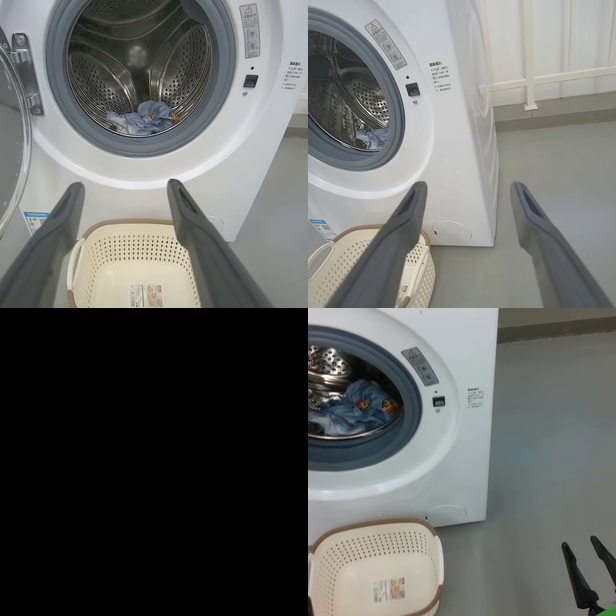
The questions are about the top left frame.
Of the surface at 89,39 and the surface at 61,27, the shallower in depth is the surface at 61,27.
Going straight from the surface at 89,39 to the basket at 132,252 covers 0.603 m.
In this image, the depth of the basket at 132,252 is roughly 0.533 m.
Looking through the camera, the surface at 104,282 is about 0.490 m away.
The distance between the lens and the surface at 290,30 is 0.331 m.
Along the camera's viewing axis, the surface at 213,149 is 0.454 m out.
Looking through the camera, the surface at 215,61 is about 0.371 m away.
